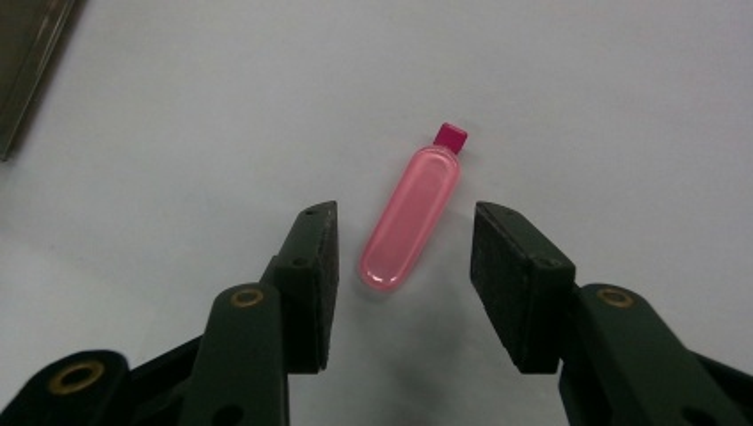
- What would you say the width of the small pink bottle seen at (411, 217) is? [centimeters]
- 1.5 cm
- How long is the small pink bottle seen at (411, 217), measured along its longest visible side? [centimeters]
- 5.3 cm
